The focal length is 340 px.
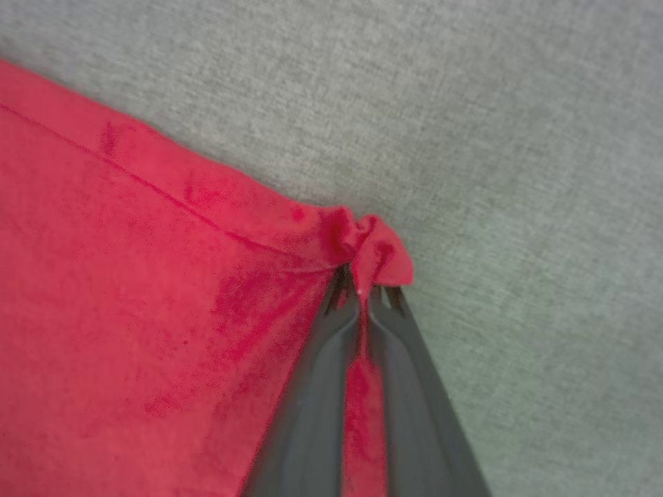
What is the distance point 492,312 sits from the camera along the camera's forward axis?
0.320ft

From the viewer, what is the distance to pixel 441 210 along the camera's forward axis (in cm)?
9.3

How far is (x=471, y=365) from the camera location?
0.330 ft

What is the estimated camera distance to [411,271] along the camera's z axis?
92mm

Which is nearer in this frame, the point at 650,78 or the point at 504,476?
the point at 650,78

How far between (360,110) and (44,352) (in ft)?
0.39

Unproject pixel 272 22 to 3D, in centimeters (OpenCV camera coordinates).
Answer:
(-1.5, -5.9, 8.8)

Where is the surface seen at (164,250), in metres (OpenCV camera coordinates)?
(-0.047, 0.000, 0.098)

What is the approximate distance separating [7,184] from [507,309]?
0.478 feet

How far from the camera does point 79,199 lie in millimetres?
96

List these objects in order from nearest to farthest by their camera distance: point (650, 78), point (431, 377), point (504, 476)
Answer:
1. point (431, 377)
2. point (650, 78)
3. point (504, 476)

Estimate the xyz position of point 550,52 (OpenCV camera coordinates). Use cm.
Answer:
(6.0, -5.4, 8.6)

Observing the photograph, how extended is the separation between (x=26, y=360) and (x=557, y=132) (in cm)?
17.0

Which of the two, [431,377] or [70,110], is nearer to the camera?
[431,377]

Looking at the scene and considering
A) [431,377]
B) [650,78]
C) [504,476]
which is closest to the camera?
[431,377]

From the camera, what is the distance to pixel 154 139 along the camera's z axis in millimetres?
91

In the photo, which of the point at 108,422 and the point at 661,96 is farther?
the point at 108,422

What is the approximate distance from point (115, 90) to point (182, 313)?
0.06 m

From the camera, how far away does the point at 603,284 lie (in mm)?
95

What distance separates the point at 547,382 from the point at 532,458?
28mm

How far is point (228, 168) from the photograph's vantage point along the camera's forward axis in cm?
9.1

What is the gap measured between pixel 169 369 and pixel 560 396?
0.401 ft

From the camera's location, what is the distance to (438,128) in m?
0.09
